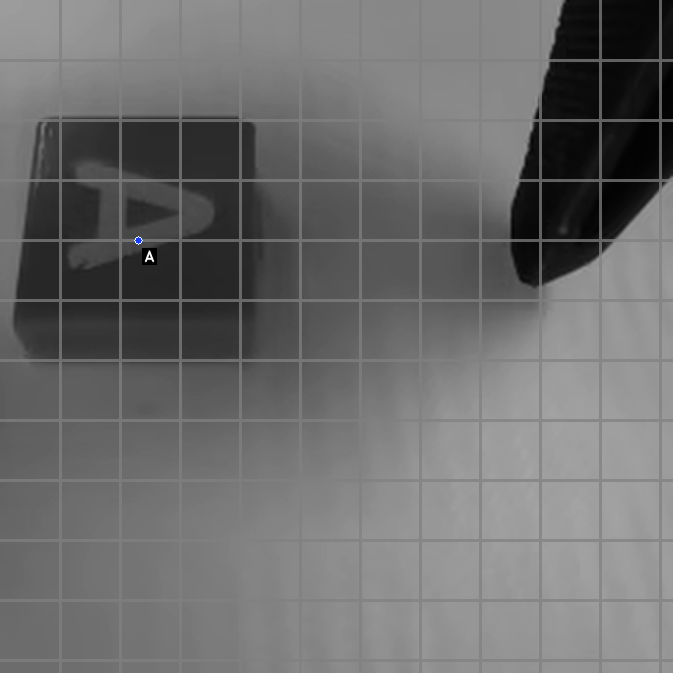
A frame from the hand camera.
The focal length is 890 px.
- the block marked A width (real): 28 millimetres.
